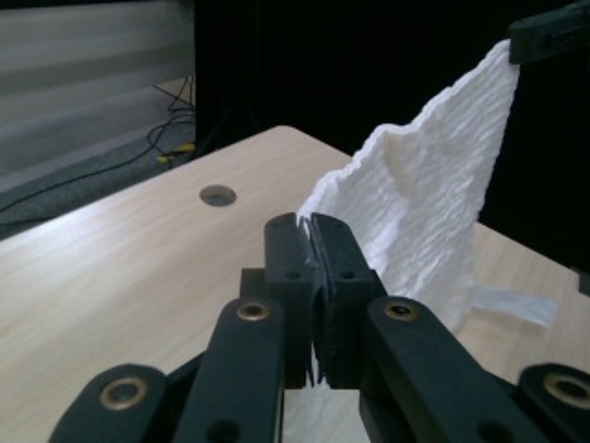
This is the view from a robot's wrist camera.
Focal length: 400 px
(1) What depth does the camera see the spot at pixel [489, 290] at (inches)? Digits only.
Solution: 19.0
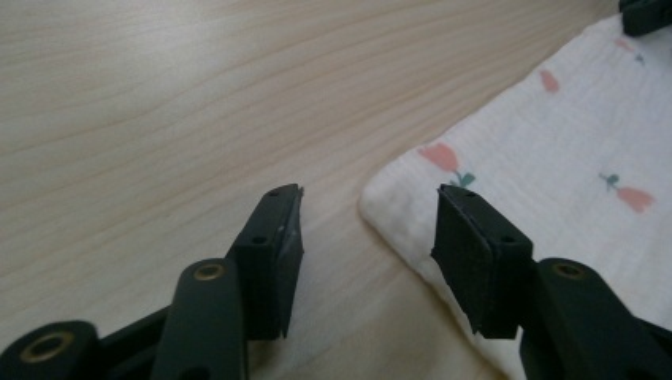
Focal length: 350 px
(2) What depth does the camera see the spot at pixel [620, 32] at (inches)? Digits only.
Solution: 9.8
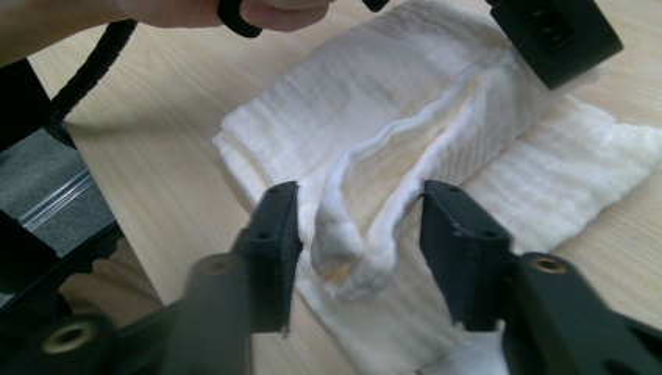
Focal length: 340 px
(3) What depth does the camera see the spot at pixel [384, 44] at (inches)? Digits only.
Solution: 7.5
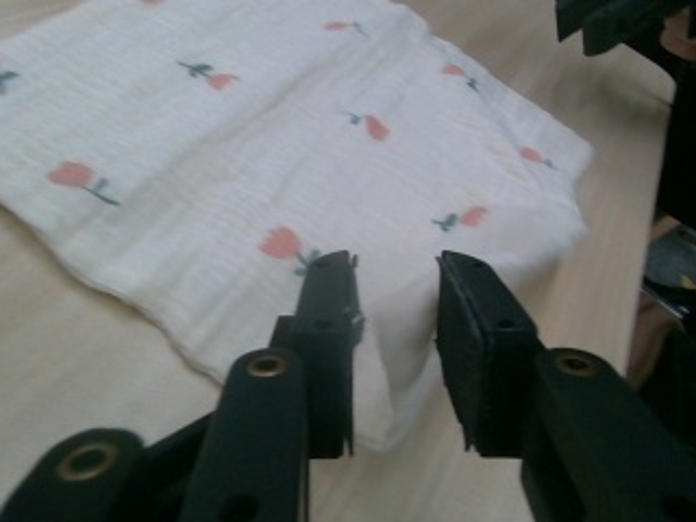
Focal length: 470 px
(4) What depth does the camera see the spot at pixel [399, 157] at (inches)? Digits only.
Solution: 9.7
